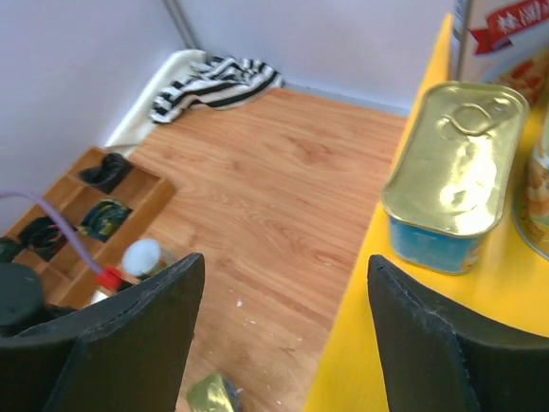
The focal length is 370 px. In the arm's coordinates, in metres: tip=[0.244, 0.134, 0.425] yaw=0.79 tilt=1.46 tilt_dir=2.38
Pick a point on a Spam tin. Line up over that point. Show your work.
Spam tin: at (443, 194)
Where the gripper would land: (363, 401)
Gap right in the image ≈ 0.072 m
Gap up in the image ≈ 0.040 m
Image right, in the arm's axes = (cos(yaw), sin(yaw)) = (cos(0.79), sin(0.79)) = (0.704, 0.710)
Image up, in the arm's axes = (-sin(yaw), cos(yaw)) = (-0.710, 0.704)
Move = gap right × image right + gap up × image up = 0.072 × (0.704, 0.710) + 0.040 × (-0.710, 0.704) = (0.022, 0.079) m
Goal = tip + move = (0.244, 0.134) + (0.022, 0.079) = (0.266, 0.213) m
Distance to move = √(0.022² + 0.079²) = 0.082 m
Already lined up (within 0.02 m)? 0.082 ≥ 0.02, so no
